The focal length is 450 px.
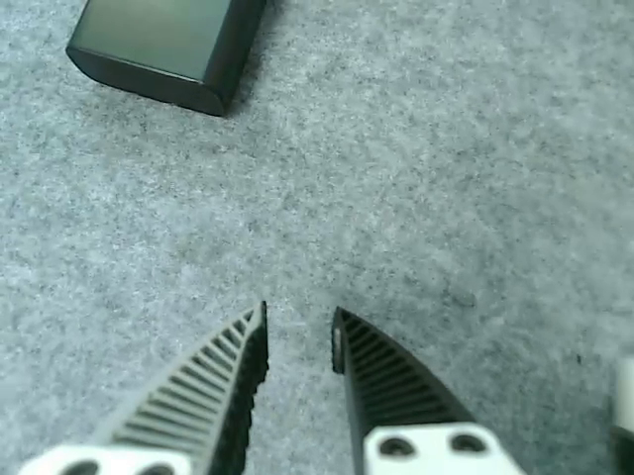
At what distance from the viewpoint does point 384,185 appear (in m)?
0.17

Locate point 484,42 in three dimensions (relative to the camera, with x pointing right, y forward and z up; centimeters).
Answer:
(7.1, 18.2, 7.7)

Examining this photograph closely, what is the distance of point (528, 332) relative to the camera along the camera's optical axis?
0.538 ft

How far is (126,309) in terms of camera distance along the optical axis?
159 mm

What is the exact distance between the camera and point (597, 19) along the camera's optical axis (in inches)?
7.35

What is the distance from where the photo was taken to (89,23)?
0.16 m

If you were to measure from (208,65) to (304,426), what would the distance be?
0.13 metres

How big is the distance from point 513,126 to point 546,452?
0.394 ft

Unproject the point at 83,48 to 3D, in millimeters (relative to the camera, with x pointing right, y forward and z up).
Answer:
(-77, 156, 64)

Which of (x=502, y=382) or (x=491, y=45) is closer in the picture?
(x=502, y=382)

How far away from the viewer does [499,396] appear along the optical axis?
160 millimetres

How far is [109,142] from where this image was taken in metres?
0.17

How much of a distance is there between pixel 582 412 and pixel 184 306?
0.15m

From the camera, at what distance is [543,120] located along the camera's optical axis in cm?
17.8

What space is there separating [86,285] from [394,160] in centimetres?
12.1

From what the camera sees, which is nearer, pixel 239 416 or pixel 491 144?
pixel 239 416

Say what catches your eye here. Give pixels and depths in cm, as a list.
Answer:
- black box [163,45]: 15.5 cm
